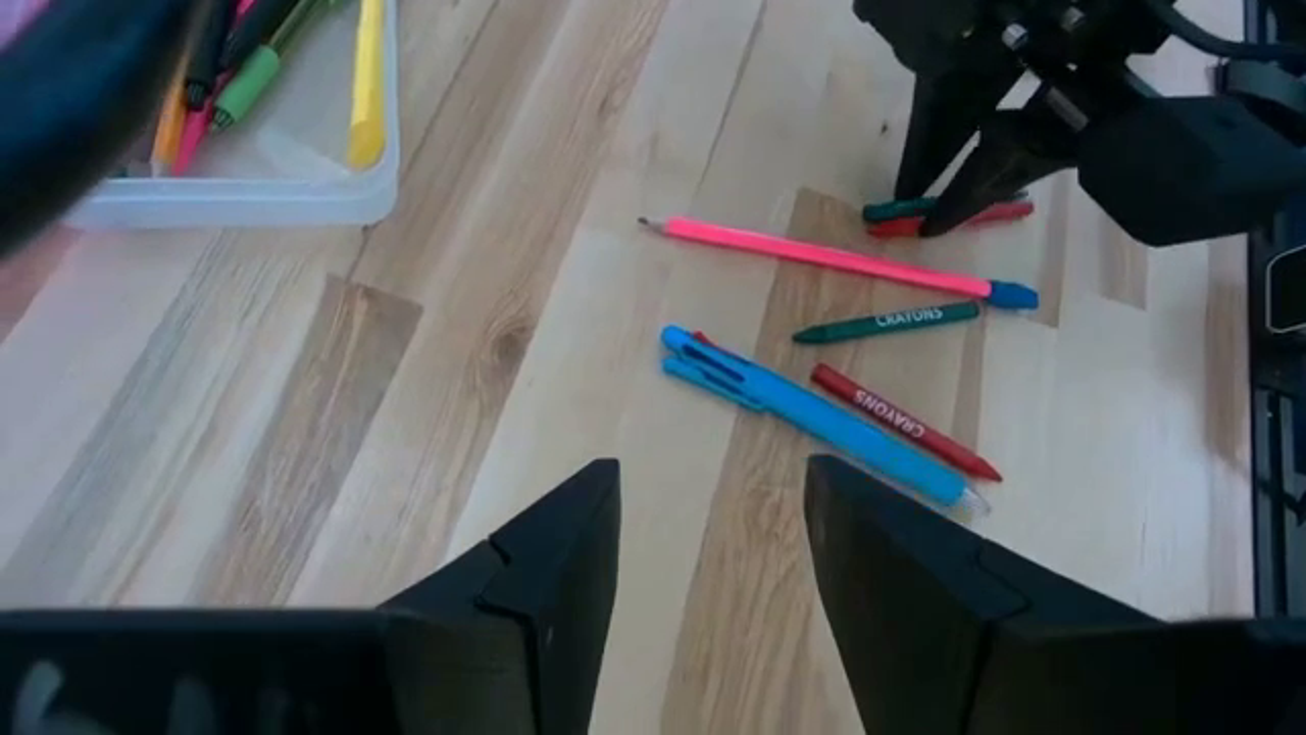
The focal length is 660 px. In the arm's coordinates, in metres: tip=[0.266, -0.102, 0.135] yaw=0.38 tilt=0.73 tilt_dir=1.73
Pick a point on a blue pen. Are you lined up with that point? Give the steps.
Blue pen: pixel (719, 370)
Spot straight below the gripper: (610, 562)
Offset right in the picture ≈ 0.039 m
Offset up in the picture ≈ 0.073 m
Picture right, in the arm's axes = (cos(yaw), sin(yaw)) = (cos(0.38), sin(0.38)) = (0.929, 0.371)
Picture up, in the arm's axes = (-sin(yaw), cos(yaw)) = (-0.371, 0.929)
Move = offset right * picture right + offset up * picture up = 0.039 * (0.929, 0.371) + 0.073 * (-0.371, 0.929) = (0.009, 0.082) m
Goal = tip + move = (0.266, -0.102) + (0.009, 0.082) = (0.275, -0.020) m
Distance to move = sqrt(0.009^2 + 0.082^2) = 0.082 m
Lined up (within 0.02 m)? 0.082 >= 0.02, so no
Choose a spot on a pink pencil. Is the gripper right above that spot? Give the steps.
Pink pencil: pixel (1005, 295)
Spot straight below the gripper: (610, 562)
Offset right in the picture ≈ 0.172 m
Offset up in the picture ≈ 0.117 m
Picture right, in the arm's axes = (cos(yaw), sin(yaw)) = (cos(0.38), sin(0.38)) = (0.929, 0.371)
Picture up, in the arm's axes = (-sin(yaw), cos(yaw)) = (-0.371, 0.929)
Move = offset right * picture right + offset up * picture up = 0.172 * (0.929, 0.371) + 0.117 * (-0.371, 0.929) = (0.116, 0.173) m
Goal = tip + move = (0.266, -0.102) + (0.116, 0.173) = (0.382, 0.071) m
Distance to move = sqrt(0.116^2 + 0.173^2) = 0.208 m
Lined up (within 0.02 m)? 0.208 >= 0.02, so no
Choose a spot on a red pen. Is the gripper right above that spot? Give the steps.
Red pen: pixel (909, 225)
Spot straight below the gripper: (610, 562)
Offset right in the picture ≈ 0.131 m
Offset up in the picture ≈ 0.149 m
Picture right, in the arm's axes = (cos(yaw), sin(yaw)) = (cos(0.38), sin(0.38)) = (0.929, 0.371)
Picture up, in the arm's axes = (-sin(yaw), cos(yaw)) = (-0.371, 0.929)
Move = offset right * picture right + offset up * picture up = 0.131 * (0.929, 0.371) + 0.149 * (-0.371, 0.929) = (0.066, 0.187) m
Goal = tip + move = (0.266, -0.102) + (0.066, 0.187) = (0.332, 0.085) m
Distance to move = sqrt(0.066^2 + 0.187^2) = 0.198 m
Lined up (within 0.02 m)? 0.198 >= 0.02, so no
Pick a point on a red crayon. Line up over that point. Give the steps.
Red crayon: pixel (827, 376)
Spot straight below the gripper: (610, 562)
Offset right in the picture ≈ 0.086 m
Offset up in the picture ≈ 0.075 m
Picture right, in the arm's axes = (cos(yaw), sin(yaw)) = (cos(0.38), sin(0.38)) = (0.929, 0.371)
Picture up, in the arm's axes = (-sin(yaw), cos(yaw)) = (-0.371, 0.929)
Move = offset right * picture right + offset up * picture up = 0.086 * (0.929, 0.371) + 0.075 * (-0.371, 0.929) = (0.052, 0.102) m
Goal = tip + move = (0.266, -0.102) + (0.052, 0.102) = (0.318, 0.000) m
Distance to move = sqrt(0.052^2 + 0.102^2) = 0.114 m
Lined up before the move (within 0.02 m)? 0.114 >= 0.02, so no
